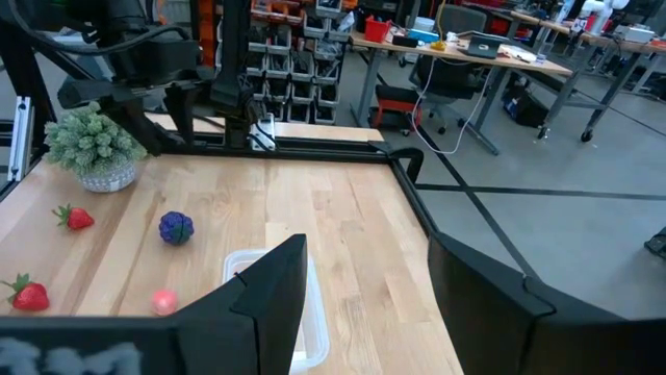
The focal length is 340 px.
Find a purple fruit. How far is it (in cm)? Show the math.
Location: (177, 225)
Endpoints: (160, 220), (191, 236)
Size in pixels = √((191 − 160)² + (236 − 220)²) = 35 px
Real size ≈ 5.0 cm
Depth = focal length × real size / size in pixels = 340 × 5.0 / 35 = 48.6 cm
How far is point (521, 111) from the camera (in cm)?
361.5
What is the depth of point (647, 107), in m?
4.756
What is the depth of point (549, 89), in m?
3.210
